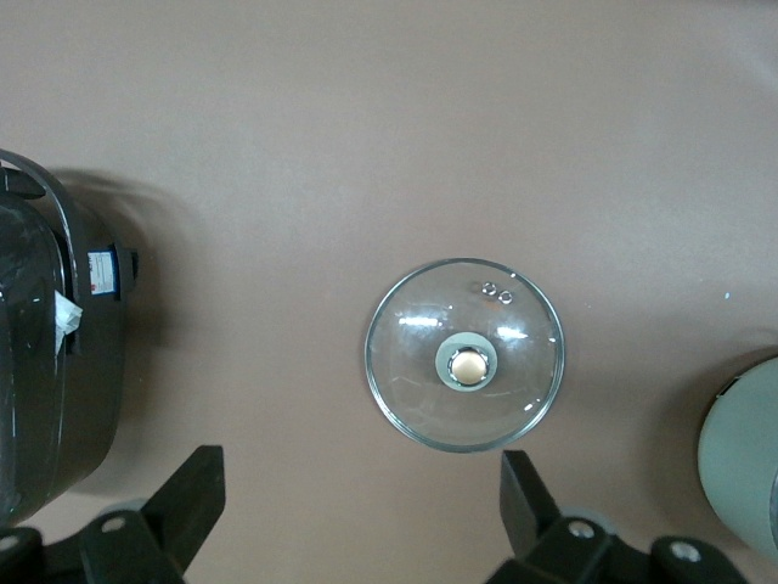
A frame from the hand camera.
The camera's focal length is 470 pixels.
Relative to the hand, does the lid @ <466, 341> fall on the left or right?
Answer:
right
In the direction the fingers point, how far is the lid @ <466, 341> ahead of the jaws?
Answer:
about 0.377 meters
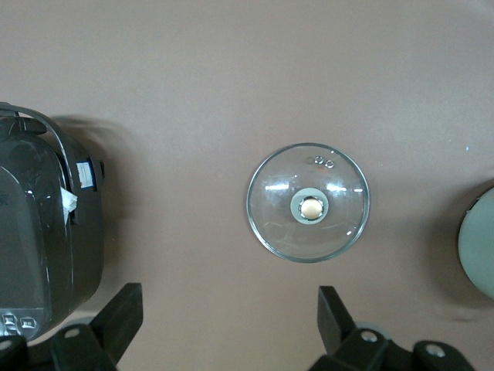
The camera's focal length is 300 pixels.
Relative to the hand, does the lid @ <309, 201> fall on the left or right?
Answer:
right
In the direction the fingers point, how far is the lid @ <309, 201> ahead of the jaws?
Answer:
about 0.377 meters
